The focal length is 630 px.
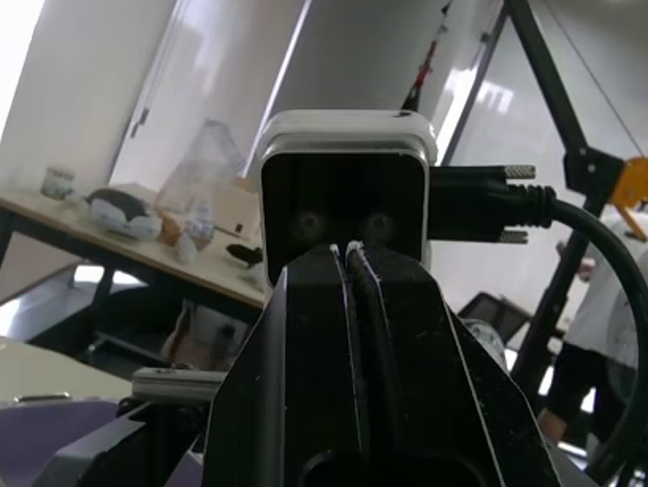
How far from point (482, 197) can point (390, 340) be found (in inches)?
4.10

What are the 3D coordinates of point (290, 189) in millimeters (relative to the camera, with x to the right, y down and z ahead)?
(-9, -14, 158)

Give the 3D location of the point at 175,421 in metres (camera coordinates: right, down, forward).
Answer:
(-0.027, 0.032, 0.111)

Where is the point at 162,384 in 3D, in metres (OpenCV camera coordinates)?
(-0.030, 0.026, 0.114)

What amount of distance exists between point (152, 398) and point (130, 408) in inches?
0.61

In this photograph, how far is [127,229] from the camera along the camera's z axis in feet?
4.324

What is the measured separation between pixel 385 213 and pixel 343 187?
1.3 centimetres

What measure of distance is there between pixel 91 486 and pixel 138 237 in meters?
1.318

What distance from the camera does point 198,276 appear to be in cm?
131.2

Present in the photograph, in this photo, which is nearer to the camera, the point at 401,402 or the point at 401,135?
the point at 401,402

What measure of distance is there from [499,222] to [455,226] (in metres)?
0.011

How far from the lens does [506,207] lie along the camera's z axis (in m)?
0.163

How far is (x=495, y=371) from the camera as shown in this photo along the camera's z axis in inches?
2.68

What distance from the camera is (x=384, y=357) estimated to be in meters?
0.066

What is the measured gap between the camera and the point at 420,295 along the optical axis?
0.075 m

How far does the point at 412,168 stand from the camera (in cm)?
15.4

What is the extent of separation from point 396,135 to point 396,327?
94 millimetres

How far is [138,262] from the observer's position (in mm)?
1294

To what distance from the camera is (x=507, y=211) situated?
0.537ft
